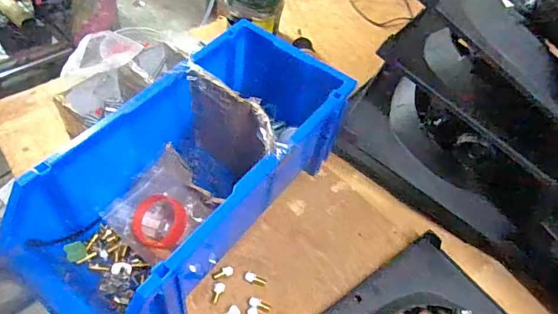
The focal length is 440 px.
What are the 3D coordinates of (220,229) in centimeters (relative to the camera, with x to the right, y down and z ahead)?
(-8.3, 10.2, 61.0)

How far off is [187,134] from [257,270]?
222 mm

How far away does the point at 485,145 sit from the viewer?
0.61m

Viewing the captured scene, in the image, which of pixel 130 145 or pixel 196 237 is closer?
pixel 196 237

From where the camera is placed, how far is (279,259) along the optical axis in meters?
0.63

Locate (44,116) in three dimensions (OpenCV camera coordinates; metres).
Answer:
(-0.397, -0.069, 0.715)

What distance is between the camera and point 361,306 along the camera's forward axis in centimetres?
58.3

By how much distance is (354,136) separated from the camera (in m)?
0.71

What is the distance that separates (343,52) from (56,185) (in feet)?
2.03

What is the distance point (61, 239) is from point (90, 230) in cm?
4.1

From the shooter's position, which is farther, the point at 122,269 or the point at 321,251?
the point at 321,251

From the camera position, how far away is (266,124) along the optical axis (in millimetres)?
529

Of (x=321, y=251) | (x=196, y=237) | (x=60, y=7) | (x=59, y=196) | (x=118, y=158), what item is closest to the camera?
(x=196, y=237)

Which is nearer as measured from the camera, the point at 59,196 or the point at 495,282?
the point at 59,196

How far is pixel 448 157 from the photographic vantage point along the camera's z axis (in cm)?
64.6

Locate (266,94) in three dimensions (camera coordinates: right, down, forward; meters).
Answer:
(-0.021, -0.099, 0.697)

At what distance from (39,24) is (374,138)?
5.259ft

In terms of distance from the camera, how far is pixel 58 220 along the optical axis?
53.3 centimetres

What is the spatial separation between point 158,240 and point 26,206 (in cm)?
17.3

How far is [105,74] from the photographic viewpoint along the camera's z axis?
70.3 cm

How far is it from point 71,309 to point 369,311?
1.196 ft

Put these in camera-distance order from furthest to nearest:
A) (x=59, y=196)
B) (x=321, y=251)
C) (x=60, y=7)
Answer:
(x=60, y=7) > (x=321, y=251) > (x=59, y=196)

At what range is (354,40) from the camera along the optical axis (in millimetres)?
930
